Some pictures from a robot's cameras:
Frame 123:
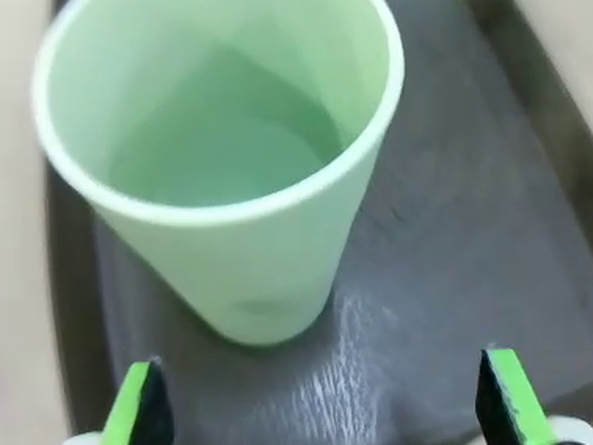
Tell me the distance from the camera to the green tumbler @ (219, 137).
21.6 centimeters.

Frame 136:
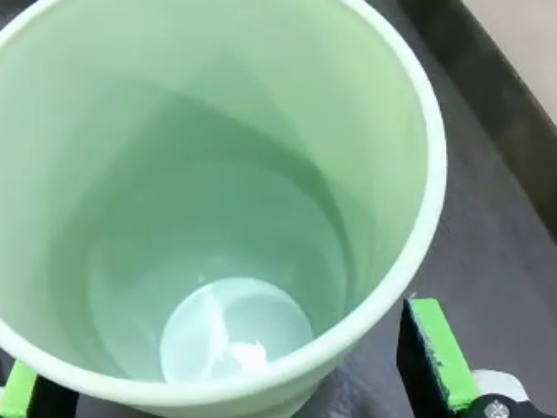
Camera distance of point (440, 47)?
30.9 centimeters.

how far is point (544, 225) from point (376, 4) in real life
15.8 centimeters.

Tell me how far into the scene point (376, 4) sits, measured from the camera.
33.0 centimeters.

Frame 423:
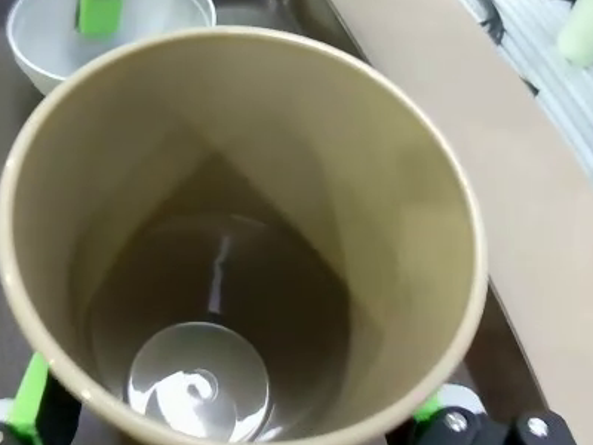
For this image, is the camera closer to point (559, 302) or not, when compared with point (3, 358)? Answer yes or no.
No.

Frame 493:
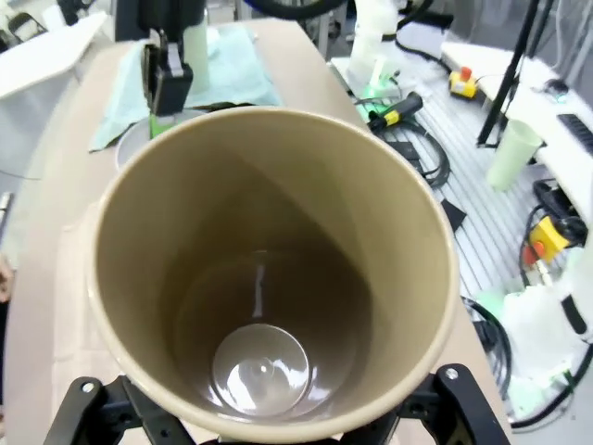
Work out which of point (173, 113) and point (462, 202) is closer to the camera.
Point (173, 113).

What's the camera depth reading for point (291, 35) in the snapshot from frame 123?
17.0 centimeters.

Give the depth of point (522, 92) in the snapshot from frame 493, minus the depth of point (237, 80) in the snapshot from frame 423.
75.0 centimeters.

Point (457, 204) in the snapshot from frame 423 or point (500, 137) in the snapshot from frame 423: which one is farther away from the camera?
Point (500, 137) in the snapshot from frame 423.

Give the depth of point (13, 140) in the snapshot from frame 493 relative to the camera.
156.4 centimeters.

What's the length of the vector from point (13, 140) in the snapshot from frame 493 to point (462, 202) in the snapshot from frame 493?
236.1 centimeters.

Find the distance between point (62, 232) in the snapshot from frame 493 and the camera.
42.1 centimeters.

